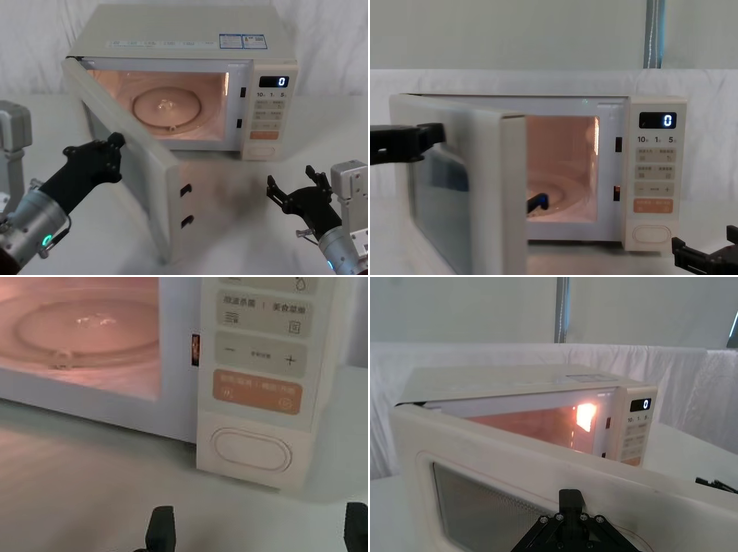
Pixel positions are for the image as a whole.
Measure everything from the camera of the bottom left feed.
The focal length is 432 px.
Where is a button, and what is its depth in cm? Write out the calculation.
Pixel: (250, 450)
Endpoints: (212, 440), (290, 460)
Size in pixels = √((290 - 212)² + (460 - 440)²) = 81 px
Real size ≈ 5.7 cm
Depth = focal length × real size / size in pixels = 432 × 5.7 / 81 = 30.4 cm
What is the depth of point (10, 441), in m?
0.357
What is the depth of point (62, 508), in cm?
29.5
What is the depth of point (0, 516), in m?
0.286
